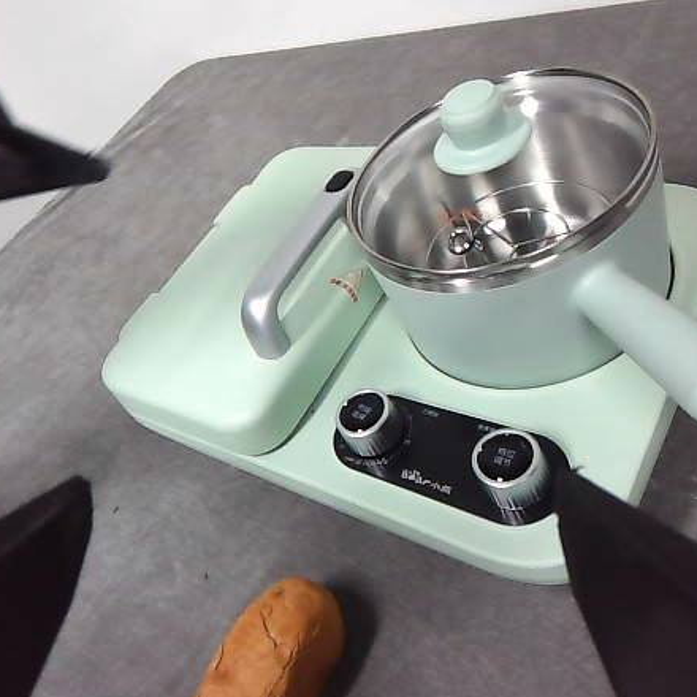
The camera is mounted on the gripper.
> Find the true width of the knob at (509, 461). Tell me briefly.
Maybe 32 millimetres.
